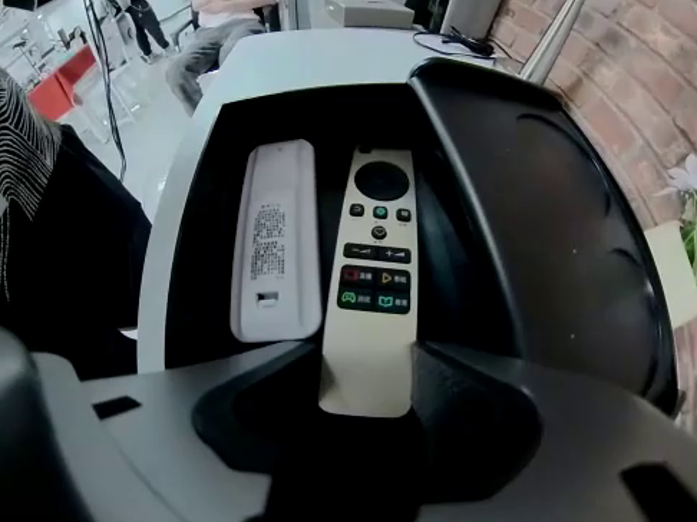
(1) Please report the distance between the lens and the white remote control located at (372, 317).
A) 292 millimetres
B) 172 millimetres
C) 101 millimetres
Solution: C
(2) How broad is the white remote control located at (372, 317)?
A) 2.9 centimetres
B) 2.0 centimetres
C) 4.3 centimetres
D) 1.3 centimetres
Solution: C
